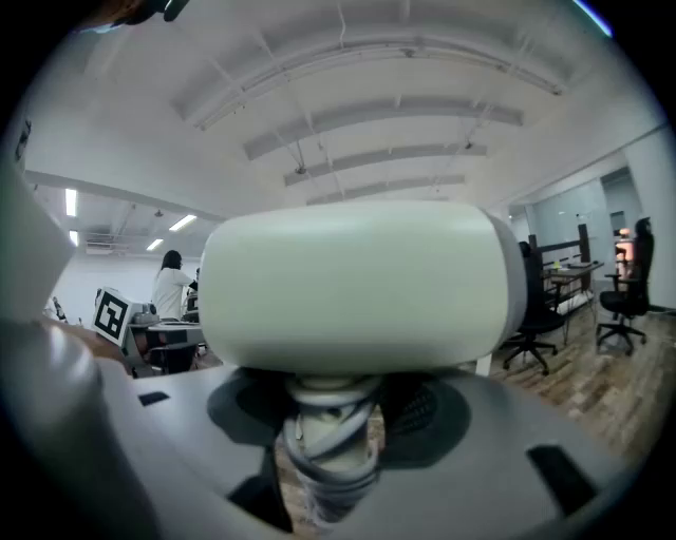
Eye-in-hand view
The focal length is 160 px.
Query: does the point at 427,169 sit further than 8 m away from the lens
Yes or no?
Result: no
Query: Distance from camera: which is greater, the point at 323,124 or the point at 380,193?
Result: the point at 380,193
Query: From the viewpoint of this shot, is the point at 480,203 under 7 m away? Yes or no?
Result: yes
